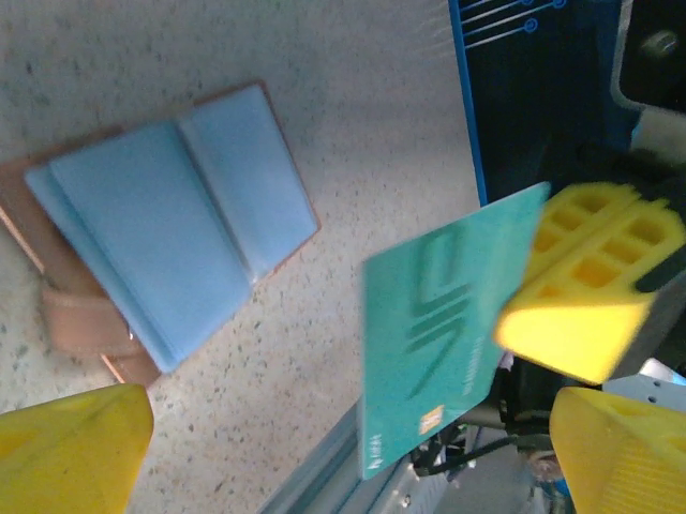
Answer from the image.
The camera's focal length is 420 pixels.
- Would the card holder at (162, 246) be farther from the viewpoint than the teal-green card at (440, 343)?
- Yes.
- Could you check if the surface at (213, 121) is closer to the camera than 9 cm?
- No.
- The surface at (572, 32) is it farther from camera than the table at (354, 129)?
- Yes.
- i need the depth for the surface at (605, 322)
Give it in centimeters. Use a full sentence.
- Seen from the camera, the surface at (605, 322) lies at a depth of 11.3 cm.
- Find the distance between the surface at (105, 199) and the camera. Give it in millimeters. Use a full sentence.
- The z-distance from the camera to the surface at (105, 199) is 164 mm.
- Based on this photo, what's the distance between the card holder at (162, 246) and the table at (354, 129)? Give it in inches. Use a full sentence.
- From the card holder at (162, 246) to the table at (354, 129) it is 8.4 in.
